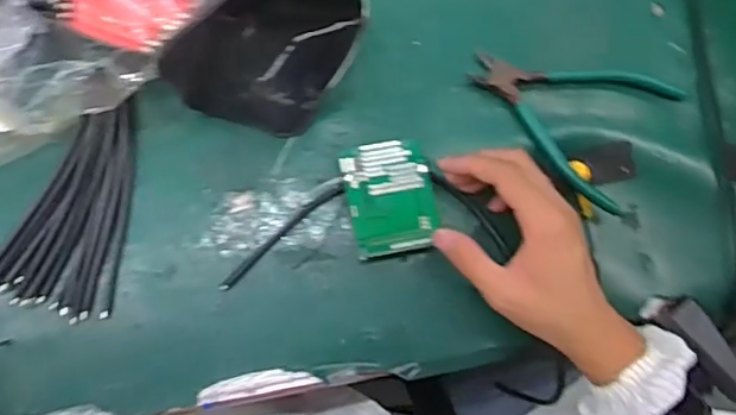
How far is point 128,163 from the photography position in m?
0.48

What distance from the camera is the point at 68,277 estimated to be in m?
0.46

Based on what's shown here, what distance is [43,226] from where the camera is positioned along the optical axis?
462 millimetres

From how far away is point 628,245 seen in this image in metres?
0.48

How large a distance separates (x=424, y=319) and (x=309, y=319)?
81 mm

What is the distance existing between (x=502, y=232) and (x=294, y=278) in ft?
0.50

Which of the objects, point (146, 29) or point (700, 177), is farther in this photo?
point (700, 177)

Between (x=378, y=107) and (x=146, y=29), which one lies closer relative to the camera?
(x=146, y=29)

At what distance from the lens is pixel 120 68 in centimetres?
45.3

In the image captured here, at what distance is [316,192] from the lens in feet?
1.58

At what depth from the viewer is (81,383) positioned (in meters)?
0.45

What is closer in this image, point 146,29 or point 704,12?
point 146,29

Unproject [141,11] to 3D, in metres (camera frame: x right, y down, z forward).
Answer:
(-0.132, -0.115, 0.378)

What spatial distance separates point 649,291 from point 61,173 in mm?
423

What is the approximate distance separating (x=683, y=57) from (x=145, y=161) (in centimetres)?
41.1

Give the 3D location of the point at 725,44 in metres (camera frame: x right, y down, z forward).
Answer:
(0.272, -0.124, 0.500)

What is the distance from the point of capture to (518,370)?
0.63 m

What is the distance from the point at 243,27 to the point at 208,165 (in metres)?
0.10

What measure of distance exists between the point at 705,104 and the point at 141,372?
1.473 feet

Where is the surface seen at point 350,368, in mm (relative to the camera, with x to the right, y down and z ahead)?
(-12, 110, 468)

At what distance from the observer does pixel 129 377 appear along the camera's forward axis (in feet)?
1.49
